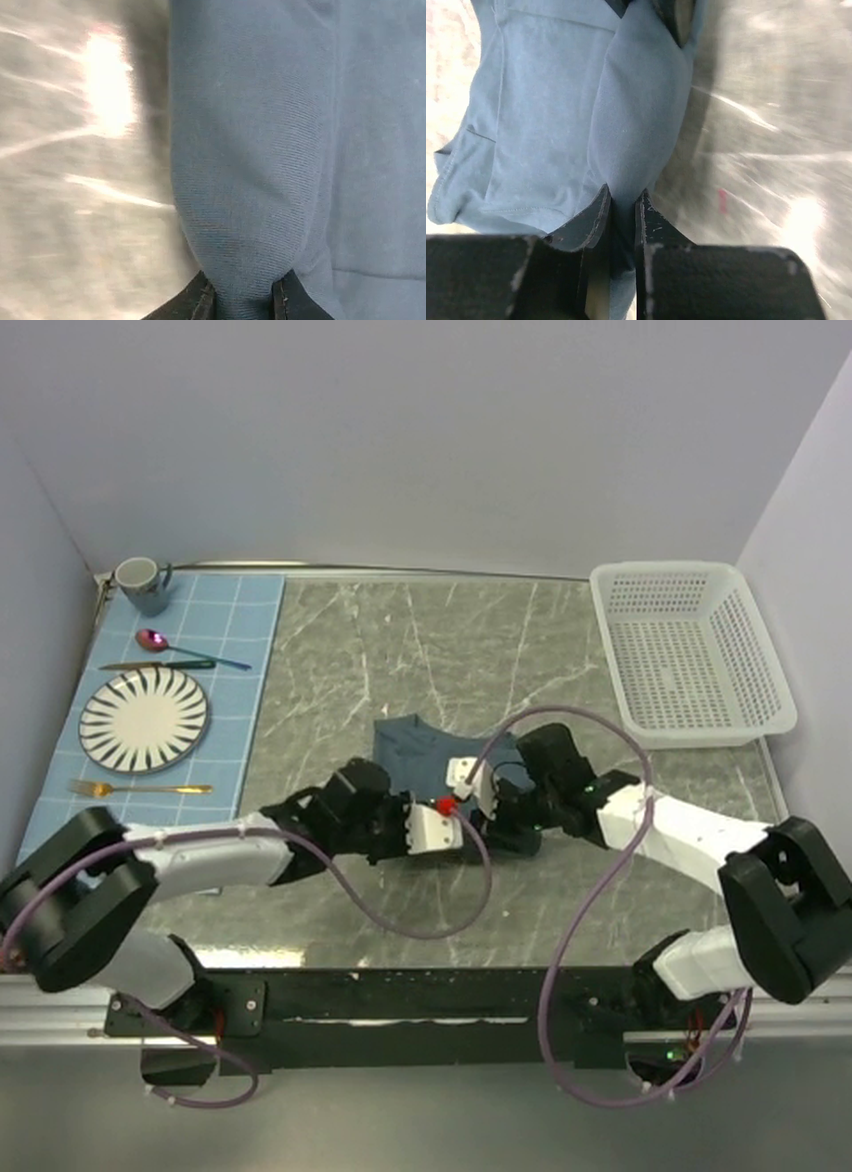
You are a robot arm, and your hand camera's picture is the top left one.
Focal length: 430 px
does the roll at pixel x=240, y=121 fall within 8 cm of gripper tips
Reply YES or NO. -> YES
